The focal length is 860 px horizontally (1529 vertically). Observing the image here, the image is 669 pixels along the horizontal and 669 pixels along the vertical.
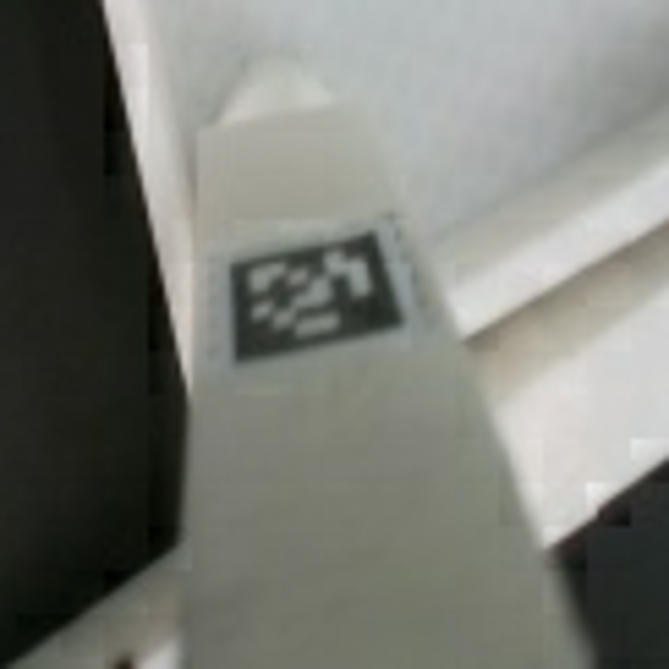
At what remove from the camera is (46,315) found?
0.201m

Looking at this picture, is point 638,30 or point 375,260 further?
point 638,30

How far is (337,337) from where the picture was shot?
0.341ft

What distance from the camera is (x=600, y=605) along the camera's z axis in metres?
0.227

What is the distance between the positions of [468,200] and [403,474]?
0.403ft

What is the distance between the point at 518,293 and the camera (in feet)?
0.606

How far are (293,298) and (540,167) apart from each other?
4.30 inches

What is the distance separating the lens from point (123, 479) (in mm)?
209

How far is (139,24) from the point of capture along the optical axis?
0.600ft

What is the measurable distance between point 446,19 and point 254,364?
0.112 m

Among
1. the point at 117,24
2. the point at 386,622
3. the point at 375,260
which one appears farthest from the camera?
the point at 117,24

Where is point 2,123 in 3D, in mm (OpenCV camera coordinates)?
(-76, -27, 193)

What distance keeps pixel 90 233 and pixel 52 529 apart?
4.3 cm

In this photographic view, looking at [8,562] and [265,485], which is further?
[8,562]

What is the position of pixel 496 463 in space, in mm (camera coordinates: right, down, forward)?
(16, 7, 88)

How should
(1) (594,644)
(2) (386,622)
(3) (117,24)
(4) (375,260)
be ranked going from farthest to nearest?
(1) (594,644)
(3) (117,24)
(4) (375,260)
(2) (386,622)

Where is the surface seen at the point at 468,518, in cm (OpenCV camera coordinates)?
(1.3, 1.0, 8.3)

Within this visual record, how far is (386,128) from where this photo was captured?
20.0 cm

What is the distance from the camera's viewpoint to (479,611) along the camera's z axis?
0.250 feet

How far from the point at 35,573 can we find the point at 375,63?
108 mm

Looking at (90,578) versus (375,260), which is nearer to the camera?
(375,260)

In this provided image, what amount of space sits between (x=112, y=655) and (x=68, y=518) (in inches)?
1.03

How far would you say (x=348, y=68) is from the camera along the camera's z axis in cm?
19.7
